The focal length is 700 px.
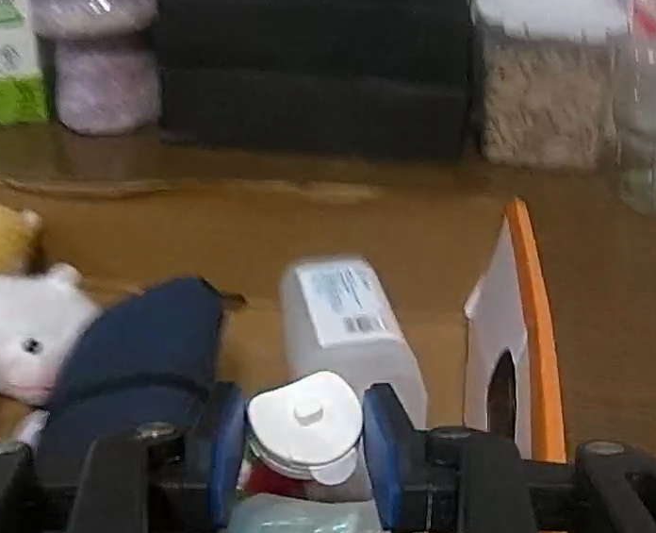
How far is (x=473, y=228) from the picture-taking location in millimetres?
334

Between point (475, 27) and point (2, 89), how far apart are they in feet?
1.51

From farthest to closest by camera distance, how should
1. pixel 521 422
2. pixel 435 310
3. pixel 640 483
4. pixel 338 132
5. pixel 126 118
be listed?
pixel 126 118, pixel 338 132, pixel 435 310, pixel 521 422, pixel 640 483

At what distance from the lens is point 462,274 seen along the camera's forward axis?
1.139ft

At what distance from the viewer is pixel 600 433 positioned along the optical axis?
29.0 cm

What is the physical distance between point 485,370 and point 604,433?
6.4cm

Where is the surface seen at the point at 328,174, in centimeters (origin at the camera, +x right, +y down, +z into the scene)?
(0.0, -7.0, 53.4)

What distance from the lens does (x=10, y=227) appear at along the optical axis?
0.34 meters

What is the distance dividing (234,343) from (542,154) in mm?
310

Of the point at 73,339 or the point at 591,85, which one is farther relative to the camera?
the point at 591,85

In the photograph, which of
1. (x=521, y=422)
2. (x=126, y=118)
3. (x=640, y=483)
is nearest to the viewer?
(x=640, y=483)

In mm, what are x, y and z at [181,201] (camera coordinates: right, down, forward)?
(-75, -33, 354)

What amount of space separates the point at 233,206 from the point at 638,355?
222 mm

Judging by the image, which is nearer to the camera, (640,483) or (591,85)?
(640,483)

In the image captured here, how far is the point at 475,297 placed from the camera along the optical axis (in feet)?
1.15

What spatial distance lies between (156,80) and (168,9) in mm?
95

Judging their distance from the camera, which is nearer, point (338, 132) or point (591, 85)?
point (591, 85)

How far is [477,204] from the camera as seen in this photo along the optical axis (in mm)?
327

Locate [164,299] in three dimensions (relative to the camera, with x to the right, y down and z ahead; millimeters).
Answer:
(-64, 13, 269)

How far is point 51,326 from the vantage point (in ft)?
0.96

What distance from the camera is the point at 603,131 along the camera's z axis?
51.2 centimetres

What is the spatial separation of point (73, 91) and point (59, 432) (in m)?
0.47

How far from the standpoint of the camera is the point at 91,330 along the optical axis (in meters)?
0.27
